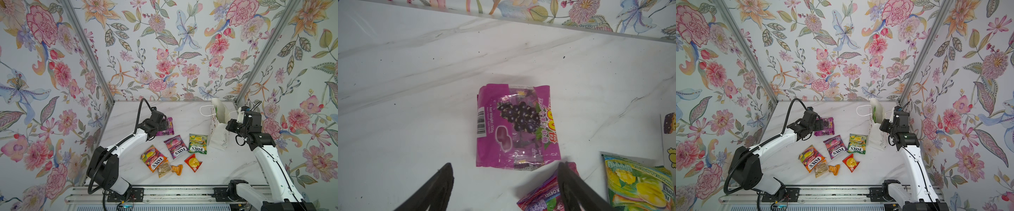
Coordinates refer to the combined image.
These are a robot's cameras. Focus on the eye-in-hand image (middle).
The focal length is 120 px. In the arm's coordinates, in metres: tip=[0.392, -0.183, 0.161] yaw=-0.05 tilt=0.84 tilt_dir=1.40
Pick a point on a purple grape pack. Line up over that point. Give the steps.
Purple grape pack: pixel (517, 124)
Spot straight below the gripper: (497, 161)
Gap right in the picture: about 0.031 m
Gap up in the picture: about 0.052 m
Picture right, in the arm's axes = (cos(yaw), sin(yaw)) = (cos(-0.05), sin(-0.05)) = (0.999, -0.050)
Picture up, in the arm's axes = (-sin(yaw), cos(yaw)) = (0.050, 0.999)
Move = gap right * picture right + gap up * picture up = 0.031 * (0.999, -0.050) + 0.052 * (0.050, 0.999) = (0.034, 0.050) m
New position = tip + move = (0.392, -0.183) + (0.034, 0.050) = (0.426, -0.133) m
Distance to move = sqrt(0.034^2 + 0.050^2) = 0.060 m
Lined up already (within 0.02 m)? 0.060 >= 0.02, so no
